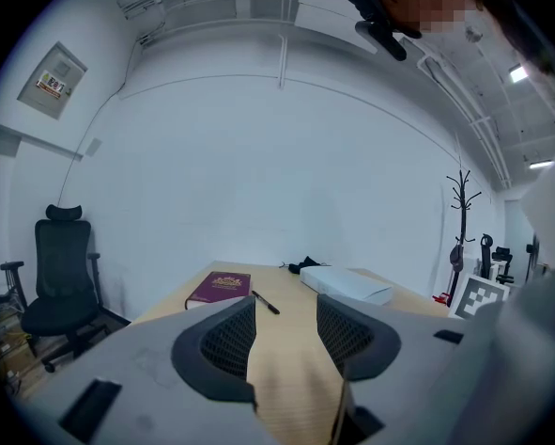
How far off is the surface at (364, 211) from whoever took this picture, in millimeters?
862
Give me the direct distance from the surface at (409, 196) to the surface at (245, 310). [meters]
1.411
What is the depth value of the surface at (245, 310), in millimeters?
78
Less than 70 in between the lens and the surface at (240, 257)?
yep
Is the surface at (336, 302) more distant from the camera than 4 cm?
yep
